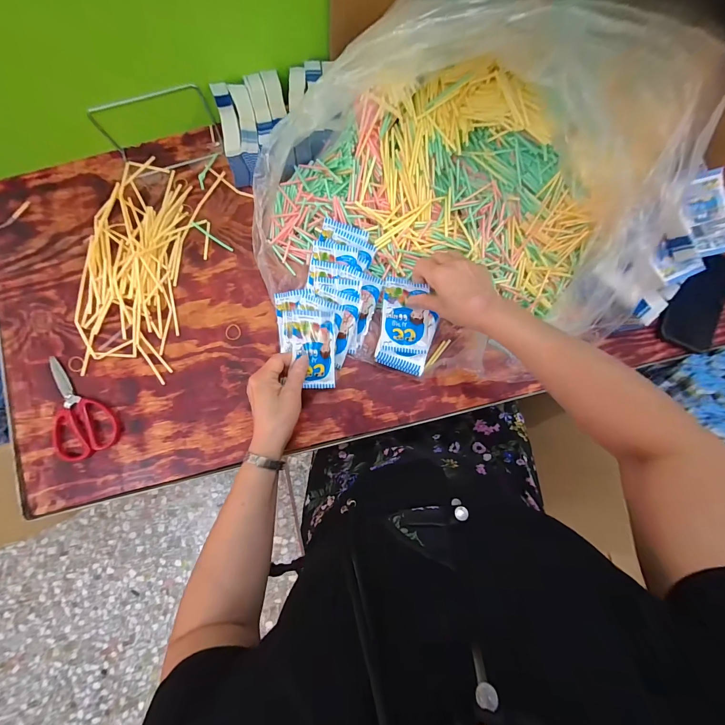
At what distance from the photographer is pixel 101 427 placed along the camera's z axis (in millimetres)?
466

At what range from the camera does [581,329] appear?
446mm

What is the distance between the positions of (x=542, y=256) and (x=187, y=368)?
54.0 cm

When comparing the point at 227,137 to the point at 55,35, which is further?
the point at 55,35

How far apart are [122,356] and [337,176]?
0.40 metres

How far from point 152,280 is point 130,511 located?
0.92m

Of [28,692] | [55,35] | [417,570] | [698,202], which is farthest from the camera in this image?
[28,692]

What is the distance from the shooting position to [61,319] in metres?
0.47

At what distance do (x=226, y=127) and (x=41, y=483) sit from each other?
549 millimetres

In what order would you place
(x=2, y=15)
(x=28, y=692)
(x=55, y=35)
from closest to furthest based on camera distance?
(x=2, y=15) < (x=55, y=35) < (x=28, y=692)

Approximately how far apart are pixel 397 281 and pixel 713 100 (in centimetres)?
34.4

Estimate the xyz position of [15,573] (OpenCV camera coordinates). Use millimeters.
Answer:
(-1052, 640, 1000)

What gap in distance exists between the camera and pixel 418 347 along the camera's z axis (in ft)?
1.50

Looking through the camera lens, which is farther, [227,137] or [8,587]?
[8,587]

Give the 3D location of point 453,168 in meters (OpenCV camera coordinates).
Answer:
(0.133, -0.282, 0.480)

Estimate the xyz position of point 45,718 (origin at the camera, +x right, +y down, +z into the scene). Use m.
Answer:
(-0.936, 1.053, 0.977)

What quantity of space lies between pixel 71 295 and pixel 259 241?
29.2cm

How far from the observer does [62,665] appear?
985 millimetres

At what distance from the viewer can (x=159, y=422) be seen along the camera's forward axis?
0.47 metres

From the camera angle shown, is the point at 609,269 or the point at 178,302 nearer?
the point at 609,269

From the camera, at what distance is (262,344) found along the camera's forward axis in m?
0.48

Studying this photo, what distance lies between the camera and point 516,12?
0.29m

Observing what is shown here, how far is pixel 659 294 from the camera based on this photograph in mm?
450
